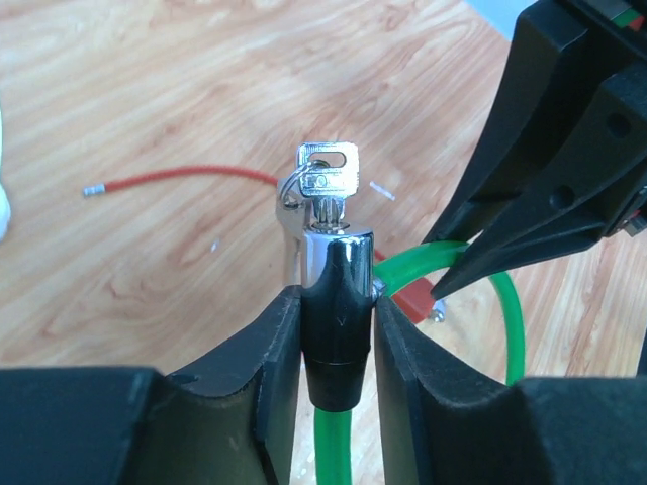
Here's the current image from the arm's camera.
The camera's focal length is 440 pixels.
distance from camera to point <461, 94>?
Options: 1698 mm | 1126 mm | 495 mm | 746 mm
Answer: 495 mm
What is the depth value of point <638, 22>?
Options: 350 mm | 203 mm | 603 mm | 118 mm
Answer: 118 mm
Is the distance from the camera to point <256, 462> smaller than the distance from the camera to point <521, 59>?
Options: No | Yes
Answer: Yes
